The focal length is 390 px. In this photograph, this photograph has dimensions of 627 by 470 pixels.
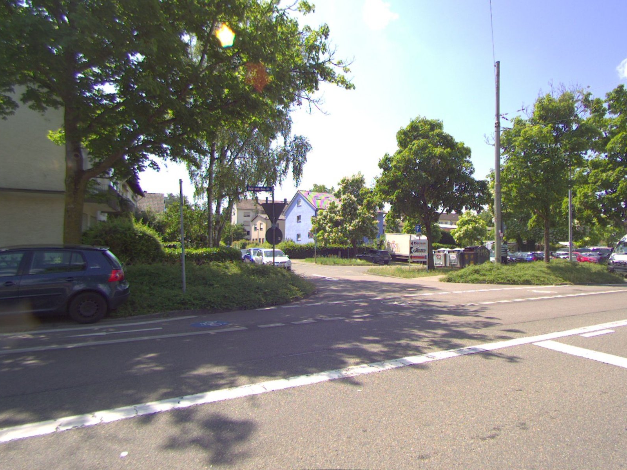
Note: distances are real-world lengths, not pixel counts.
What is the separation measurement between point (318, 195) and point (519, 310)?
171ft

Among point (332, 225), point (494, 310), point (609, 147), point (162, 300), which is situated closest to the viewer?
point (494, 310)

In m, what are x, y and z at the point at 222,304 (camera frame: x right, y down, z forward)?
(-2.22, 1.63, 9.57)

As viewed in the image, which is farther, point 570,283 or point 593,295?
point 570,283

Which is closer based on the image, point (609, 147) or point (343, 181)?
point (609, 147)

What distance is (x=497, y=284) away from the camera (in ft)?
48.2

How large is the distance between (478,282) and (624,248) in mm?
12464

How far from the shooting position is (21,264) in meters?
7.50

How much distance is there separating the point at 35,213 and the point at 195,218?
8277mm

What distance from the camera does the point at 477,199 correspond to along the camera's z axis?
2712 cm

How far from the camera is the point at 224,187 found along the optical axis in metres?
18.2

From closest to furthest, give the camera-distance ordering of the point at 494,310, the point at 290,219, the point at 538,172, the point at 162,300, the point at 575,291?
the point at 494,310
the point at 162,300
the point at 575,291
the point at 538,172
the point at 290,219

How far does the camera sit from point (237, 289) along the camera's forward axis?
33.4 ft

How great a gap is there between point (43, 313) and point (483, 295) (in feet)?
35.7

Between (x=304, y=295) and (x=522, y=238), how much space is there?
6928 cm

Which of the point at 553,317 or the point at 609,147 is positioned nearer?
the point at 553,317

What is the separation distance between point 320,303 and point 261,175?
11476 mm

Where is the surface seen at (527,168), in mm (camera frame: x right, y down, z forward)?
(10702, -3200, 18683)

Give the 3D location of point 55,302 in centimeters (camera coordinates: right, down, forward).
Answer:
(-493, 125, 772)

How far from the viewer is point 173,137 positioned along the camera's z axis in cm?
1099

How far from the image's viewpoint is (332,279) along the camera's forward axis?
17665 mm

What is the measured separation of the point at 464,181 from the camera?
2566 cm

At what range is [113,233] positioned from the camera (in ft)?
46.0
